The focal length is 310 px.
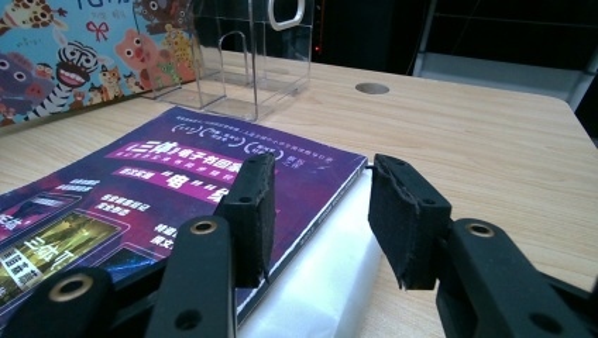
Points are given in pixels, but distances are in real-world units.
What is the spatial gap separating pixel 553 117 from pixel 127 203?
1.523ft

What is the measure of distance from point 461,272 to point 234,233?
0.051m

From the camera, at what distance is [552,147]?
31.3 cm

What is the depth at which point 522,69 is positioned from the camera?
60.94 inches

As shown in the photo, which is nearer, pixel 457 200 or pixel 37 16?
pixel 457 200

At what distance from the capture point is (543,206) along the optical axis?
236mm

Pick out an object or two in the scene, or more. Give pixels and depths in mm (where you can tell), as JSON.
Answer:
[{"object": "white book", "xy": [332, 280], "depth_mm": 135}, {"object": "clear acrylic book holder", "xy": [247, 64]}, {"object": "purple magazine", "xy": [175, 183], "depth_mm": 179}]

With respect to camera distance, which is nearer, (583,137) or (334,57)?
(583,137)

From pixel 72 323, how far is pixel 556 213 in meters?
0.293

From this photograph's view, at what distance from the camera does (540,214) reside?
8.99 inches

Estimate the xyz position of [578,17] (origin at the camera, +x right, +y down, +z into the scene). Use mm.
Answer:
(1255, -677, 1367)

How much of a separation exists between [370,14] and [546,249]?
5.469ft

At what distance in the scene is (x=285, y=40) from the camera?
1.286ft

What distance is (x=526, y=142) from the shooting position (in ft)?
1.050

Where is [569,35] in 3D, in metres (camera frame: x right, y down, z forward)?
(1.253, -0.616, 1.411)

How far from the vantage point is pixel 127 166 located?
19.6 centimetres

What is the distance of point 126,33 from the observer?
0.389 meters

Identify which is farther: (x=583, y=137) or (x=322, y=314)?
(x=583, y=137)
